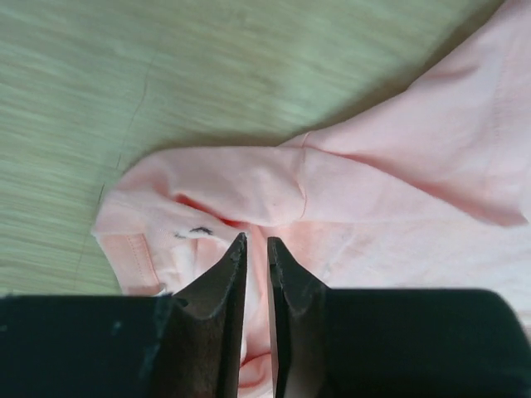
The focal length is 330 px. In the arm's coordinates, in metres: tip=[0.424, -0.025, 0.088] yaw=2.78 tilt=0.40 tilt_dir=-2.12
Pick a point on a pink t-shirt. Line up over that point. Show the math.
Pink t-shirt: at (399, 166)
Going straight down, the gripper lands at: (252, 185)
Error right in the picture ~ 0.100 m
Error up in the picture ~ 0.005 m
Picture right, in the arm's axes = (cos(yaw), sin(yaw)) = (cos(2.78), sin(2.78)) = (-0.935, 0.354)
Picture up, in the arm's axes = (-sin(yaw), cos(yaw)) = (-0.354, -0.935)
Move = error right * picture right + error up * picture up = 0.100 * (-0.935, 0.354) + 0.005 * (-0.354, -0.935) = (-0.095, 0.031) m
Target = tip + move = (0.424, -0.025) + (-0.095, 0.031) = (0.329, 0.006) m
Distance to move = sqrt((-0.095)**2 + 0.031**2) = 0.100 m
Lined up already (within 0.02 m)? 0.100 >= 0.02, so no
